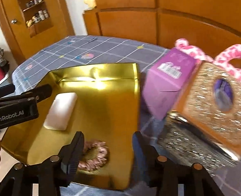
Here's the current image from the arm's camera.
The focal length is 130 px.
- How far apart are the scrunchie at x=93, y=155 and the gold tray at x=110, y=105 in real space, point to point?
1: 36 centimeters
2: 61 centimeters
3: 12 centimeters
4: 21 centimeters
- 3
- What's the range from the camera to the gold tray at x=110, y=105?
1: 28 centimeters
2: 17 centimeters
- 1
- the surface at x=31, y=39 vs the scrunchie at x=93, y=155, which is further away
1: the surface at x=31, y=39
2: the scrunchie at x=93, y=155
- 1
